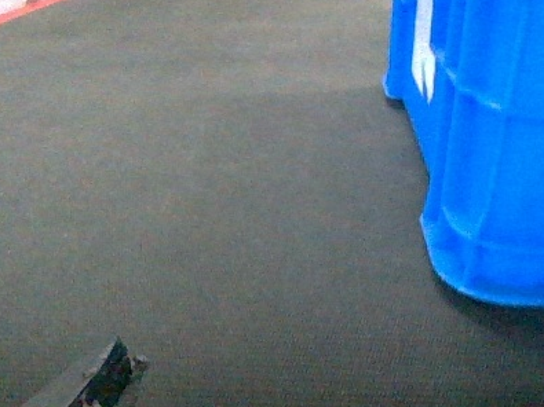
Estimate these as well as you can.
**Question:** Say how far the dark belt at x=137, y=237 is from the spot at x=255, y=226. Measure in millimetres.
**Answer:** About 63 millimeters.

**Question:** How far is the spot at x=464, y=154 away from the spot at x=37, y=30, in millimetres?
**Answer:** Just about 691 millimeters.

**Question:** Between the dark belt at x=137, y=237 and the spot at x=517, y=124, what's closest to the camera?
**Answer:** The spot at x=517, y=124 is closer.

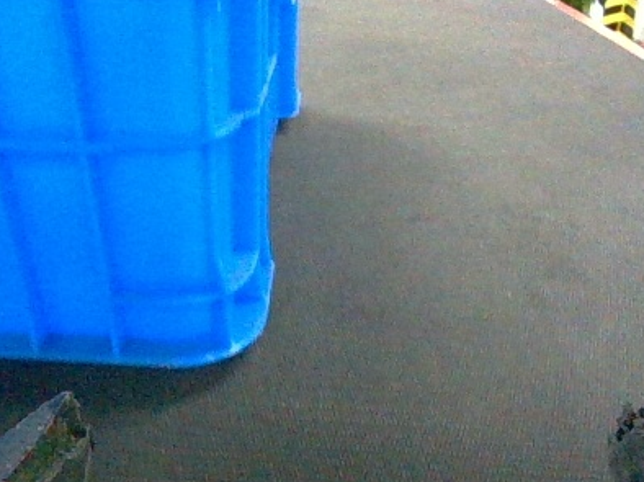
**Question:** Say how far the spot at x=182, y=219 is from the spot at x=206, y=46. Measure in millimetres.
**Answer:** About 55 millimeters.

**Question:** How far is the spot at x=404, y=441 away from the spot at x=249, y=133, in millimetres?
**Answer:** Just about 117 millimeters.

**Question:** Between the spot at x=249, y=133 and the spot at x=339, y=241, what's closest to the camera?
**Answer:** The spot at x=249, y=133 is closer.

